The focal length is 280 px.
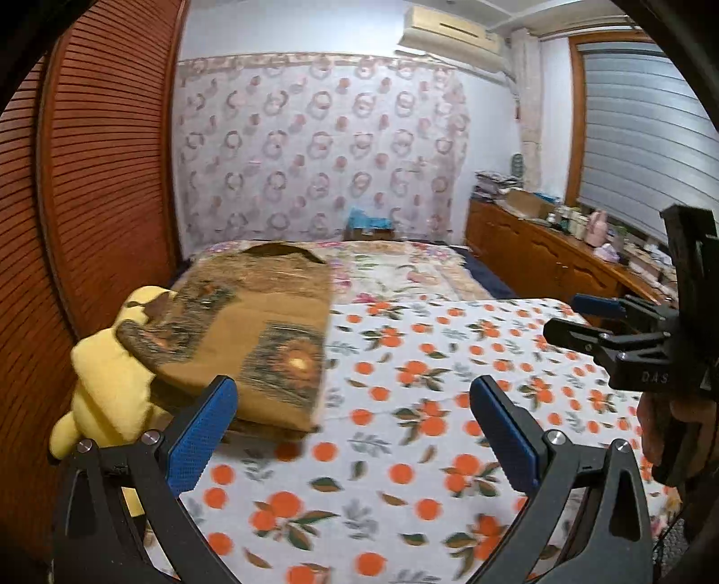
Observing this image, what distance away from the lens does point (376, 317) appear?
1.344ft

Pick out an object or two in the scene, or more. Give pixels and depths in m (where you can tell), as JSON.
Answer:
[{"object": "orange-print sheet", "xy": [404, 404], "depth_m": 0.276}, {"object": "yellow plush toy", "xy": [110, 386]}, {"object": "folded brown garment", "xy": [251, 341], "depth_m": 0.259}, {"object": "slatted wooden door", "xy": [103, 179]}]

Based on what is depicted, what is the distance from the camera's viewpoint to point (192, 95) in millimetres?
1378

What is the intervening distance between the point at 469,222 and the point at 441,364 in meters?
2.201

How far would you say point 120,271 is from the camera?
66.9cm

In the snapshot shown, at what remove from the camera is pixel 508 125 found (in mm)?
1805

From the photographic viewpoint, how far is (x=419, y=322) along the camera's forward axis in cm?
40.7

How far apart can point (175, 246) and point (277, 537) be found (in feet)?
4.188

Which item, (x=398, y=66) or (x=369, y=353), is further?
(x=398, y=66)

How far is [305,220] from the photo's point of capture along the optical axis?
2.024 meters

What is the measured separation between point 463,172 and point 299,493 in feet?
7.877

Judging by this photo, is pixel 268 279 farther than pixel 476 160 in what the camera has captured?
No

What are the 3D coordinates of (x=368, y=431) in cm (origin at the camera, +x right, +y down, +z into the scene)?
(1.4, 12.2, 24.6)

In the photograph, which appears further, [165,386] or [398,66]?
[398,66]

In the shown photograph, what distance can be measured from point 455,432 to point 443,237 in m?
2.175

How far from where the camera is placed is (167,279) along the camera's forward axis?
1017mm

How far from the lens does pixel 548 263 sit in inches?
53.24

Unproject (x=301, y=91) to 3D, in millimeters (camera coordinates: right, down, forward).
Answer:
(-367, -1508, 1543)
